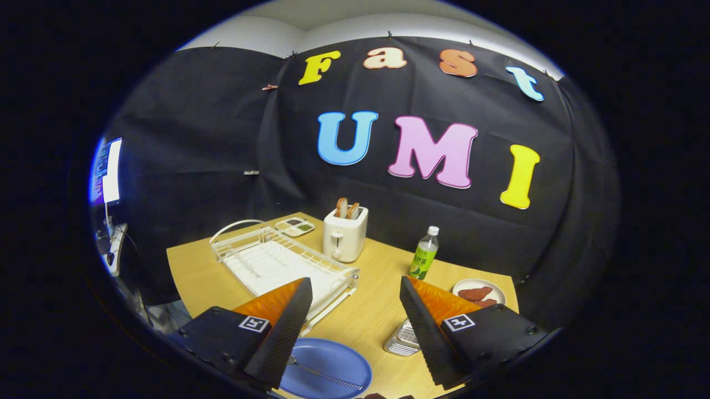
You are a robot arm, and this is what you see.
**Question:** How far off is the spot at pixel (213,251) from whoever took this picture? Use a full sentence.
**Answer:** The camera sees the spot at pixel (213,251) at a depth of 16.9 in.

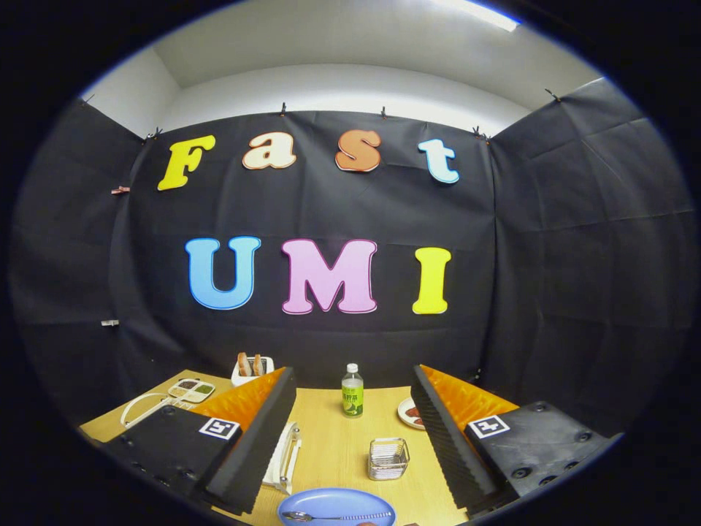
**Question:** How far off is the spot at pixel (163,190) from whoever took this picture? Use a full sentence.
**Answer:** The camera sees the spot at pixel (163,190) at a depth of 30.5 in.

